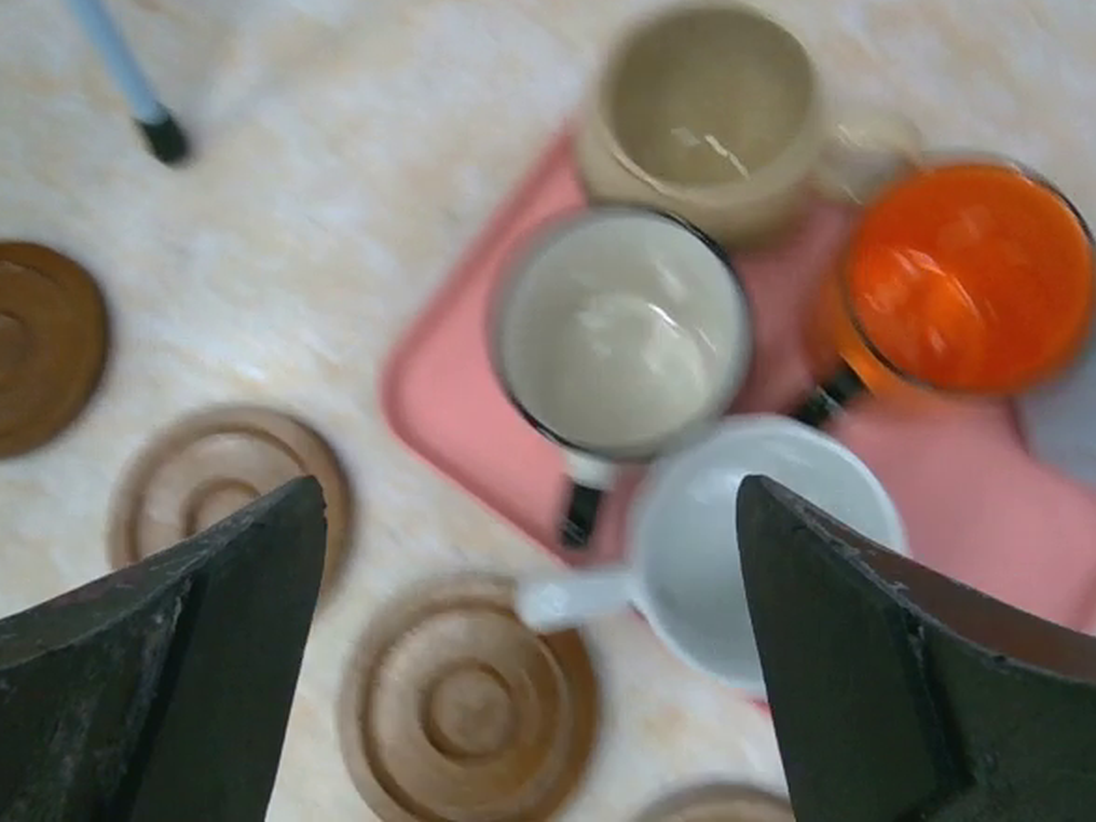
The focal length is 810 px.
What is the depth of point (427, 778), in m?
0.332
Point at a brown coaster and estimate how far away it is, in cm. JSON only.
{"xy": [472, 696], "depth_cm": 33.8}
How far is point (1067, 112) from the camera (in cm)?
37.9
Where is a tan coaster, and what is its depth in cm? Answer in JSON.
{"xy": [230, 450], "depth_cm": 36.7}
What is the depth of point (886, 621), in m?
0.085
